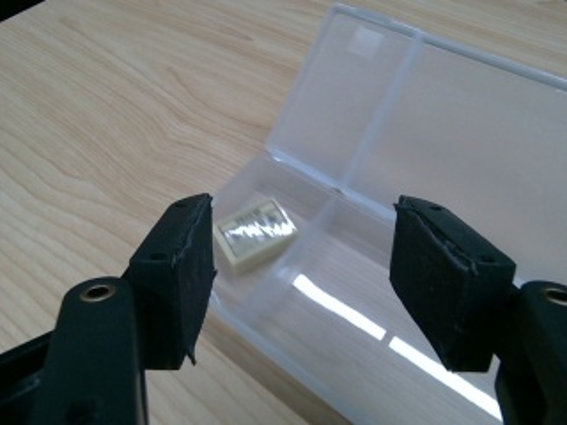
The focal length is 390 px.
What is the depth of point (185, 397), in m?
0.142
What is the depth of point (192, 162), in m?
0.209
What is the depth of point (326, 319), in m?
0.157
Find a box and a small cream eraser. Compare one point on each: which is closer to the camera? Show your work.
Box: at (420, 119), depth ≈ 15.7 cm
Small cream eraser: at (252, 234), depth ≈ 17.9 cm
Compare the depths: 15.7 < 17.9
Closer to the camera: box
